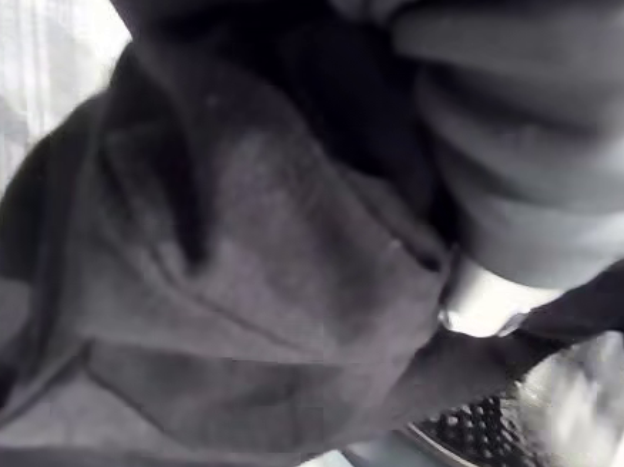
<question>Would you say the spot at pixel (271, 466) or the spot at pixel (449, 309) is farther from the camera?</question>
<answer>the spot at pixel (271, 466)</answer>
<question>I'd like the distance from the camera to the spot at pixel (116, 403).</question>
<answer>~11.1 centimeters</answer>
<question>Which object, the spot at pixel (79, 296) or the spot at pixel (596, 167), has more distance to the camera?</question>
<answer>the spot at pixel (79, 296)</answer>
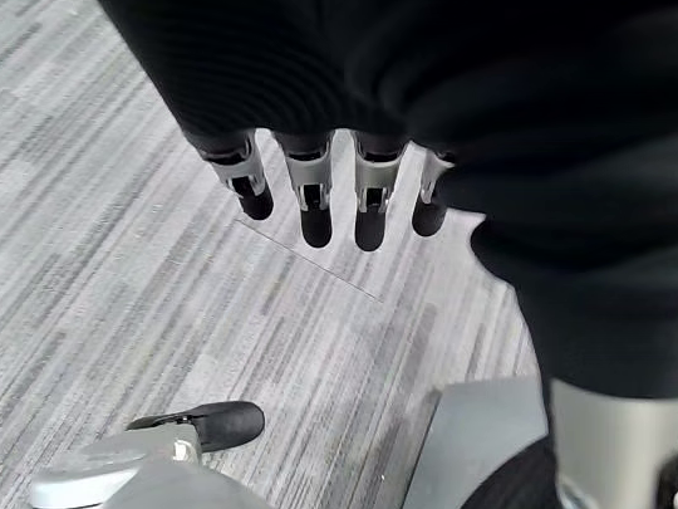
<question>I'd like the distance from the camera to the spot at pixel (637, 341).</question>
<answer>~6.6 centimeters</answer>
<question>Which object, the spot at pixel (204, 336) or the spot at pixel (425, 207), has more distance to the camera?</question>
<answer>the spot at pixel (204, 336)</answer>
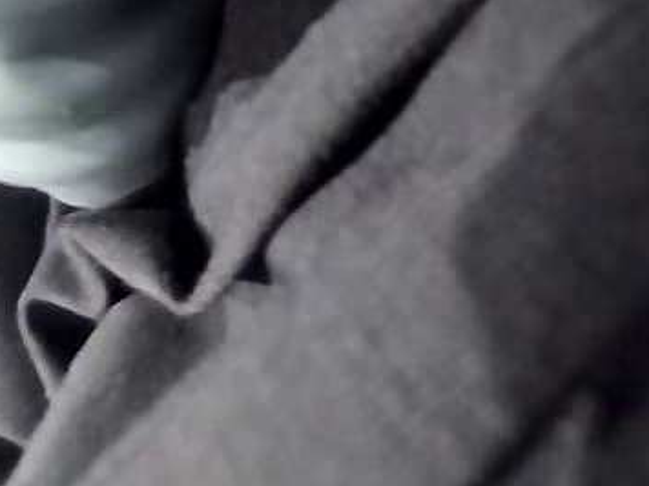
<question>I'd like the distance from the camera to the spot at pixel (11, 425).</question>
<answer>~9.2 centimeters</answer>
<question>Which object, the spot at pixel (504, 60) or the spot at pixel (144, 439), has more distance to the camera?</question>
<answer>the spot at pixel (144, 439)</answer>
